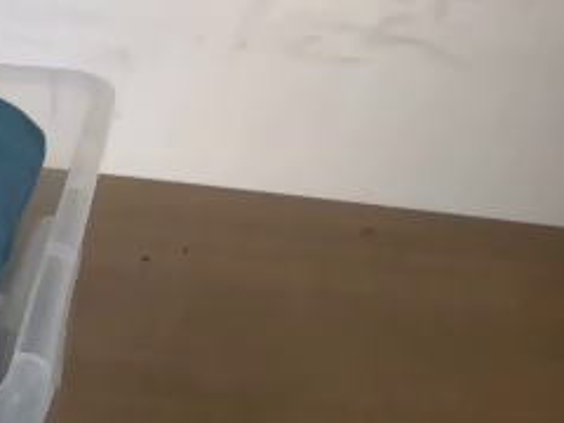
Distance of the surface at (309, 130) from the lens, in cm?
62.5 cm
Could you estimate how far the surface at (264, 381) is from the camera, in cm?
40.7 cm
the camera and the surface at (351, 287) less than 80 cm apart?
Yep
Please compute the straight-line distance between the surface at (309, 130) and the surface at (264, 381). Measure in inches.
10.6 in
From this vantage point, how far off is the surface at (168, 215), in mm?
577 mm
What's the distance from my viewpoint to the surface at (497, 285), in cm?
55.5 cm
